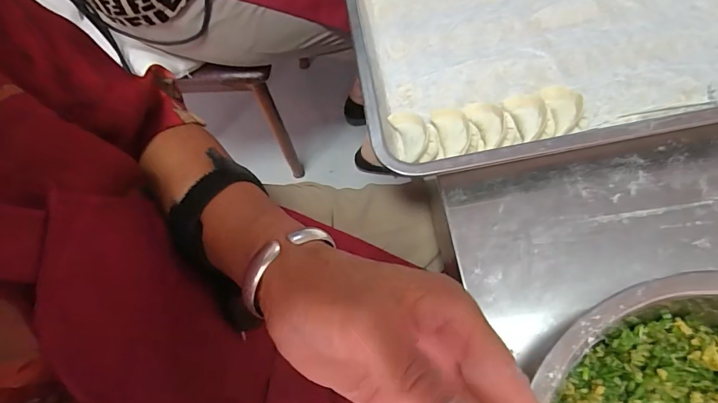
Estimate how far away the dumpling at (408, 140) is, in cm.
38.8
